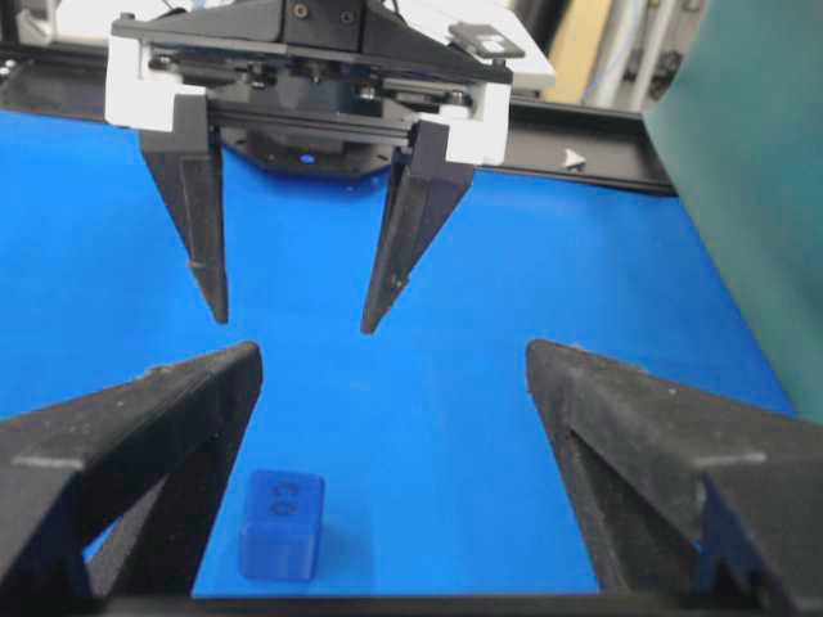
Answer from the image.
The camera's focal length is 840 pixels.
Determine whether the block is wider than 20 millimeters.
yes
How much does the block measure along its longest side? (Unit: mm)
about 53 millimeters
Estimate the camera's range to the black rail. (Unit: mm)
about 944 millimeters
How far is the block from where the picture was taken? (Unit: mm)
about 395 millimeters
